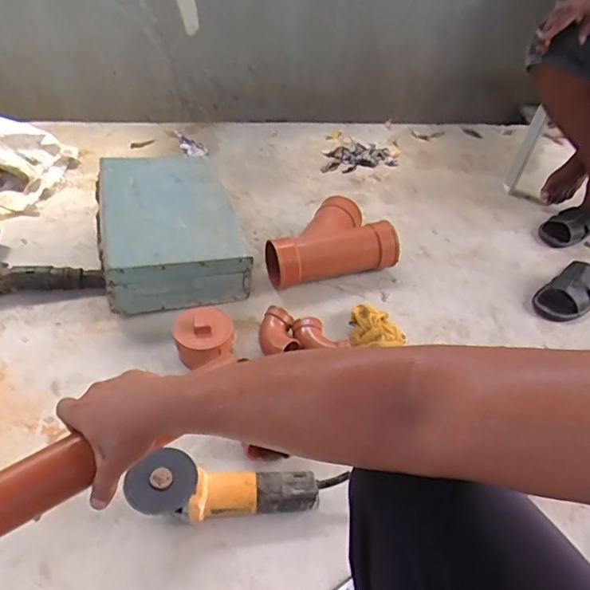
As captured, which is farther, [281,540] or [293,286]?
[293,286]

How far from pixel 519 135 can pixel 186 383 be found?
1.283 m

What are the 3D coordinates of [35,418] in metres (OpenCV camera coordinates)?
(-0.447, 0.213, 0.866)

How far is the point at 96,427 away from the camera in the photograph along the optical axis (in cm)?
46.6

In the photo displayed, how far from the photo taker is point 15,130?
1.412 m

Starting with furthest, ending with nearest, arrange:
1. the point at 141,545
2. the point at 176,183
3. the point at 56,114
the point at 56,114, the point at 176,183, the point at 141,545

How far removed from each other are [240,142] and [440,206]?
25.98 inches

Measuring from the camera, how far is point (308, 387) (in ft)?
1.231

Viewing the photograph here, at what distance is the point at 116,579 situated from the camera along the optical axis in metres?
0.687

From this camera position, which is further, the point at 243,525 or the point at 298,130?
the point at 298,130

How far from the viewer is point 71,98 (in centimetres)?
184.0

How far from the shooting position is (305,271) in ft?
3.571

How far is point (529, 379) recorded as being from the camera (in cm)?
30.7

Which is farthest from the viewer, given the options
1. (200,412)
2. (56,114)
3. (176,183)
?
(56,114)

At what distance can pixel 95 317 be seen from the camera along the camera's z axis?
3.453 ft

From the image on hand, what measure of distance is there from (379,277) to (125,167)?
0.672 metres

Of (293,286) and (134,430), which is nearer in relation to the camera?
(134,430)

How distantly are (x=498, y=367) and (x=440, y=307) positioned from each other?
775mm

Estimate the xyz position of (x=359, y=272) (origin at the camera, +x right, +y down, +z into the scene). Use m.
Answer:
(0.144, -0.051, 1.129)

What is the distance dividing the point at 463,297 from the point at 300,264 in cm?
36.5

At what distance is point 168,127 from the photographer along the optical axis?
1660 mm

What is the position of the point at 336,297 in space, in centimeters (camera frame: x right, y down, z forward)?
(9.0, 0.6, 110.6)

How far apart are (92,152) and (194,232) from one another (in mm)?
734
